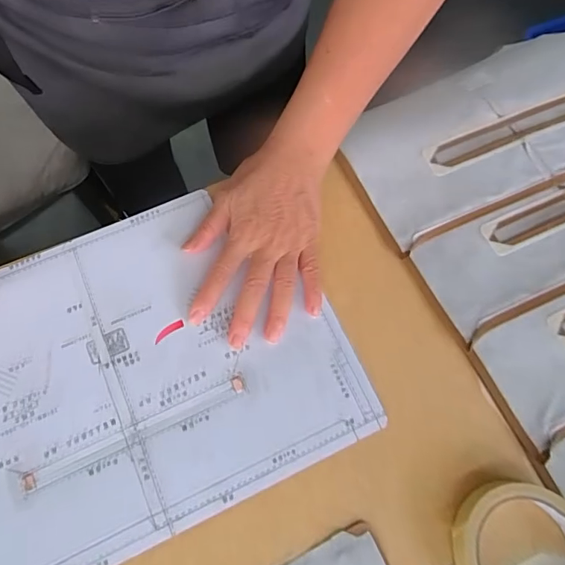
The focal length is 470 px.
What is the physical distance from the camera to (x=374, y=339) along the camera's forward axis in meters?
0.425

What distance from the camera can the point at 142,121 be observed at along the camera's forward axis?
0.608m

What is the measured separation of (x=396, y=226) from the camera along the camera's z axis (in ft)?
1.439

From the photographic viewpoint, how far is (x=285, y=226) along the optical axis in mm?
390

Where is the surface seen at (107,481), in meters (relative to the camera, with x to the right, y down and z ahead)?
(-0.134, 0.148, 0.356)

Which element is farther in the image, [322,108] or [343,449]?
[343,449]

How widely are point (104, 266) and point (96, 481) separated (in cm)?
16.9

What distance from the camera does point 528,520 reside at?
40.0 cm

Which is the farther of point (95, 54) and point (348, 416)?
point (95, 54)

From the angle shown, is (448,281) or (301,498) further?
(448,281)

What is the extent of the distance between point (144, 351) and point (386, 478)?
21.2cm

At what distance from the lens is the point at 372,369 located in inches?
16.55

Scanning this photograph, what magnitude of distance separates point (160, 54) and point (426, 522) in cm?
50.9

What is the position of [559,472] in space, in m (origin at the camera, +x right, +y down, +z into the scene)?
(0.202, 0.138, 0.406)

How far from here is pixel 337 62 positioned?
331 millimetres

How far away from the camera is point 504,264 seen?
44.5 centimetres

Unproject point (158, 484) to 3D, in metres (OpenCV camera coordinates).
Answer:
(-0.096, 0.150, 0.360)

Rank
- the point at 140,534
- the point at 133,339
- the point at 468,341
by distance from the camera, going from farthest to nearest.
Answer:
1. the point at 468,341
2. the point at 133,339
3. the point at 140,534

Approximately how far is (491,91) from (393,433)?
356 millimetres

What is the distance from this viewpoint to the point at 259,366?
1.306 ft

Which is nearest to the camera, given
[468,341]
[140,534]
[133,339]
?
[140,534]

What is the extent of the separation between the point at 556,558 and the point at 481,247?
0.235m

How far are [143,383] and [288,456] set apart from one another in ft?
0.413
